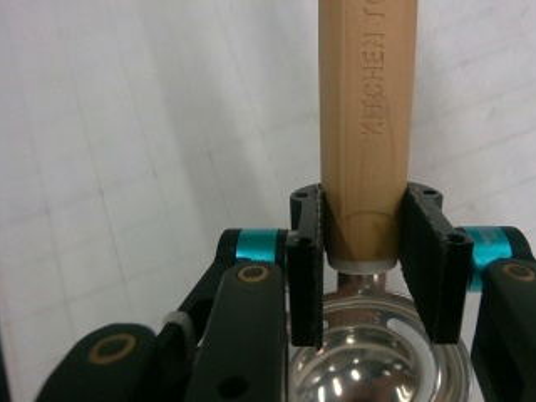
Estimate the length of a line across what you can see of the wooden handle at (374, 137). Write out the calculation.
Physical size ≈ 2.3 cm
Opposite edges: (320, 137), (409, 137)
Size in pixels = 409 − 320 = 89 px
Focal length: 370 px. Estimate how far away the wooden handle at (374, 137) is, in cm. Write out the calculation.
Depth = focal length × physical size ÷ size in pixels = 370 × 2.3 ÷ 89 = 9.6 cm
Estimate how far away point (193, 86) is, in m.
0.164
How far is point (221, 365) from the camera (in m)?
0.047
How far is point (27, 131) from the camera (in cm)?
16.0
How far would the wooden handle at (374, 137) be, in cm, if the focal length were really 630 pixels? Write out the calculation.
Depth = focal length × physical size ÷ size in pixels = 630 × 2.3 ÷ 89 = 16.3 cm
